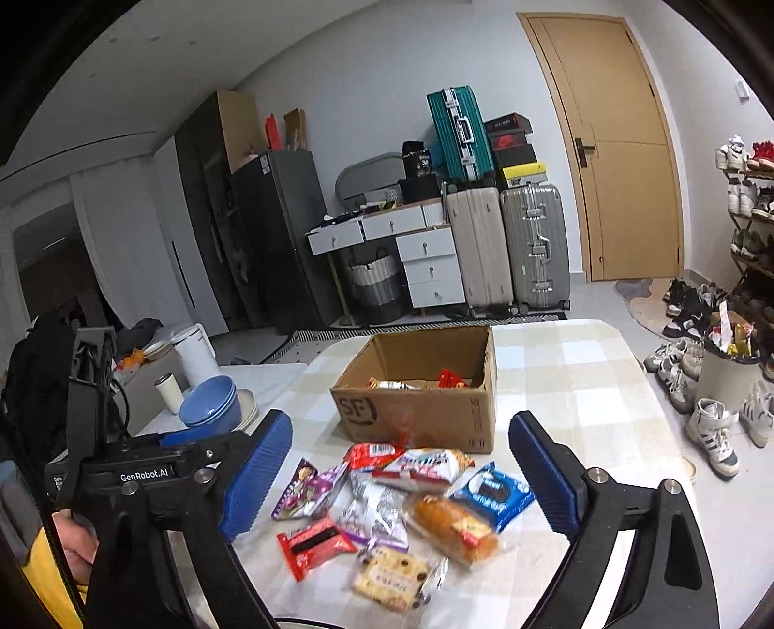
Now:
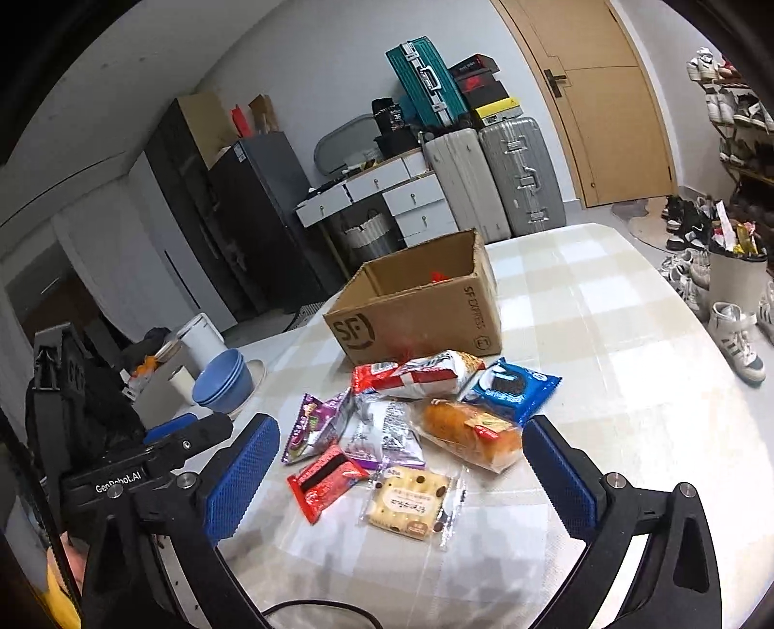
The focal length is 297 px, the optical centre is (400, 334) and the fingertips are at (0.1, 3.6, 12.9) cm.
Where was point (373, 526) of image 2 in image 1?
[357, 594]
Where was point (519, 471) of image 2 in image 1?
[490, 567]
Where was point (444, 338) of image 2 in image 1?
[442, 434]
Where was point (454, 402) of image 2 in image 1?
[443, 500]
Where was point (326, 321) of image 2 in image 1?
[331, 393]
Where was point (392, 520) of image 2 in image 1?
[375, 593]
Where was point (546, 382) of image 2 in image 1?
[527, 494]
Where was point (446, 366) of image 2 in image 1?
[443, 471]
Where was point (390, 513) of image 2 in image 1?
[374, 587]
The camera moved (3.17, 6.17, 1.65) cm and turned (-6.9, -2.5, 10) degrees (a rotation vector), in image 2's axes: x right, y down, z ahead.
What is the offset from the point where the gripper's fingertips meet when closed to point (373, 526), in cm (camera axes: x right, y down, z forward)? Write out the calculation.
In image 1: (357, 594)
Lens distortion: too large to triangulate
Depth ~ 21.6 cm
Right of the camera ~ -2.3 cm
Down from the camera ~ 16.4 cm
Offset = (right, down, depth) - fingertips = (-2.3, 16.4, 21.6) - (0.1, 3.6, 12.9) = (-2.4, 12.8, 8.7) cm
Would the fingertips close on that exact spot? no
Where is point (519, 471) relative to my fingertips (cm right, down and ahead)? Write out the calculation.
In image 1: (490, 567)
Lens distortion: too large to triangulate
Depth ~ 20.6 cm
Right of the camera ~ 9.5 cm
Down from the camera ~ 10.9 cm
Offset = (right, down, depth) - fingertips = (9.5, 10.9, 20.6) - (0.1, 3.6, 12.9) = (9.4, 7.3, 7.7) cm
Would the fingertips close on that exact spot? no
